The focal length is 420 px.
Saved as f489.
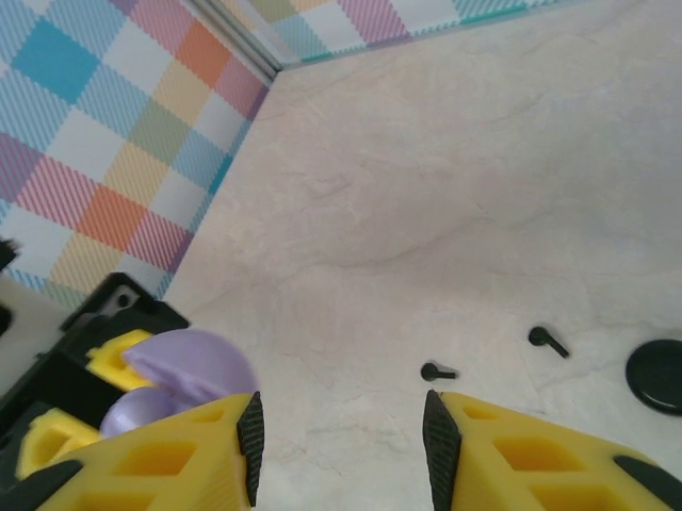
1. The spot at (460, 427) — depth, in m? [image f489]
Roughly 0.071 m.
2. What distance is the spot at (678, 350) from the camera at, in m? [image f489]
Roughly 0.269 m.
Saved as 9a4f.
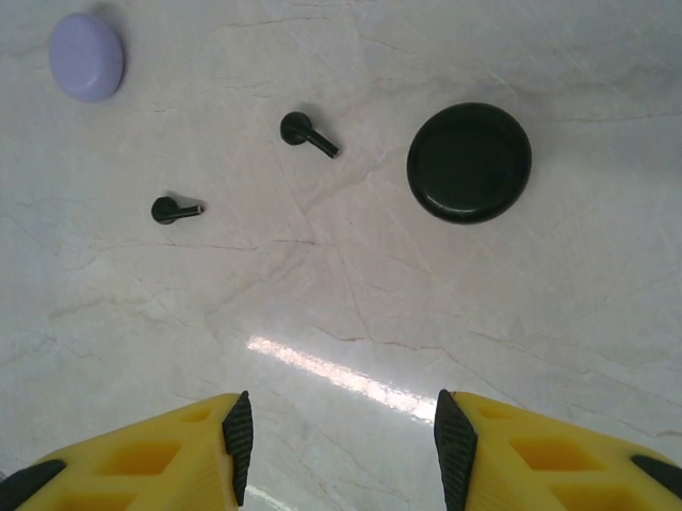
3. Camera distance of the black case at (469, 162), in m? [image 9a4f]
Roughly 0.166 m.
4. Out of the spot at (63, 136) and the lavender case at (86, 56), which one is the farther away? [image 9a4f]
The spot at (63, 136).
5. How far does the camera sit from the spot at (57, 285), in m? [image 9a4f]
Roughly 0.307 m.
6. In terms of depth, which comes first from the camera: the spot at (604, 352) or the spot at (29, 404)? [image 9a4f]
The spot at (604, 352).
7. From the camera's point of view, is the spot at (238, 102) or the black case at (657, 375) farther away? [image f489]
The spot at (238, 102).
